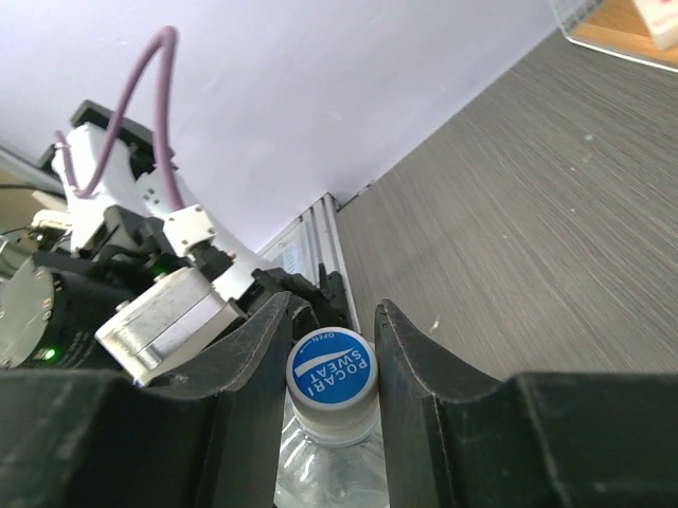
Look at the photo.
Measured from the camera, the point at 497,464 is 4.4 cm away.
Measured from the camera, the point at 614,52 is 48.2 cm away.
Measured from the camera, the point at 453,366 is 8.3 cm away.
